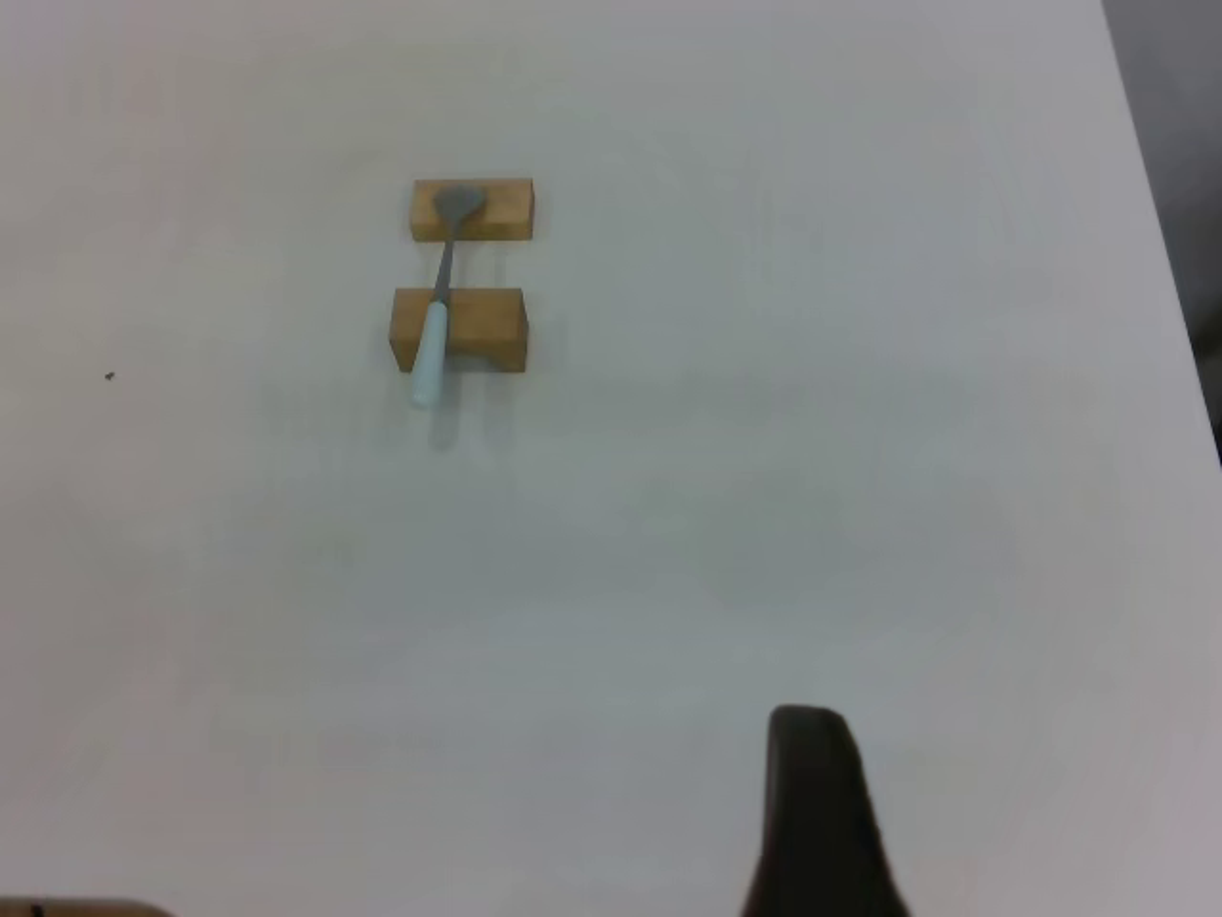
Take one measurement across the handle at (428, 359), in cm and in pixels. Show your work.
Physical size ≈ 5.0 cm
Edges: (424, 407), (435, 301)
Apparent size = √((435 − 424)² + (407 − 301)²) = 107 px
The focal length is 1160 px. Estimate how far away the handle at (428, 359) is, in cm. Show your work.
Depth = focal length × physical size / apparent size = 1160 × 5.0 / 107 = 54.2 cm
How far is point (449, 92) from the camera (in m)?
0.639
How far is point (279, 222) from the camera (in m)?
0.602
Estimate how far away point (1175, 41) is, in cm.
76.3
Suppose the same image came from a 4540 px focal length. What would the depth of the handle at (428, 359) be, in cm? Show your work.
Depth = focal length × physical size / apparent size = 4540 × 5.0 / 107 = 212.1 cm
